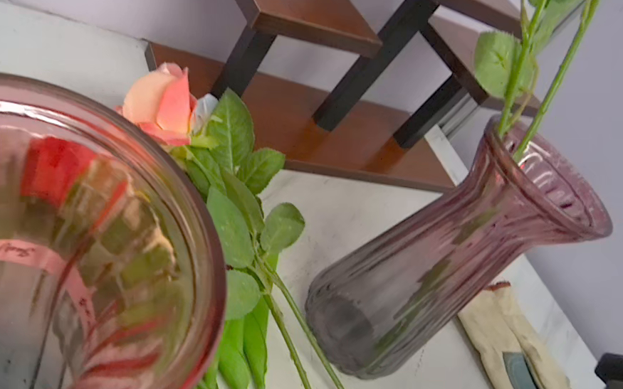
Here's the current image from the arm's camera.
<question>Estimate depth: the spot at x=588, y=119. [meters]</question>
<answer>0.794</answer>
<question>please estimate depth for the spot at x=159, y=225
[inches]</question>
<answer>5.4</answer>
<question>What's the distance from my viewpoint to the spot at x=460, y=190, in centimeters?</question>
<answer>36.9</answer>
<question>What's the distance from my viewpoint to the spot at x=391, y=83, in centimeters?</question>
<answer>79.2</answer>
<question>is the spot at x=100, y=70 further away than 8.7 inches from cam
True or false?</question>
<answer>True.</answer>
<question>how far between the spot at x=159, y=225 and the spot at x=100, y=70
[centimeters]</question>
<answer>41.5</answer>
